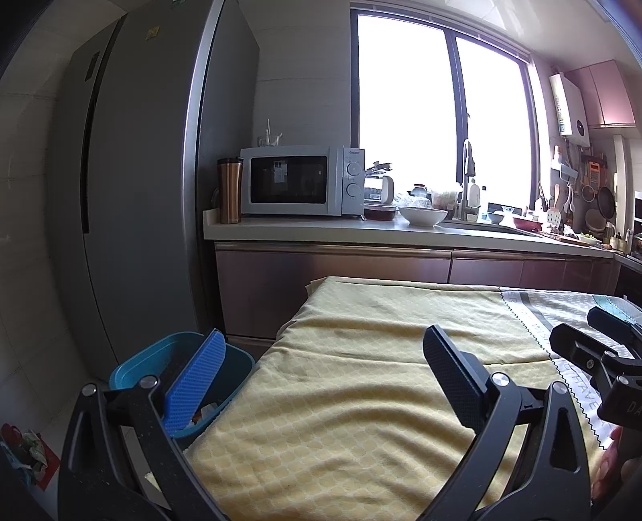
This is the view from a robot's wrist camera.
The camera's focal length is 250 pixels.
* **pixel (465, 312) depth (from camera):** 37 cm
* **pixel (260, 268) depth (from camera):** 71 cm
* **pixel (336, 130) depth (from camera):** 112 cm
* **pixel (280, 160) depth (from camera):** 81 cm
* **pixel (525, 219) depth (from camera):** 103 cm
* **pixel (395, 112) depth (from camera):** 120 cm
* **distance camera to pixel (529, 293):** 40 cm
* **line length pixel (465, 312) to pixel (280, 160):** 74 cm
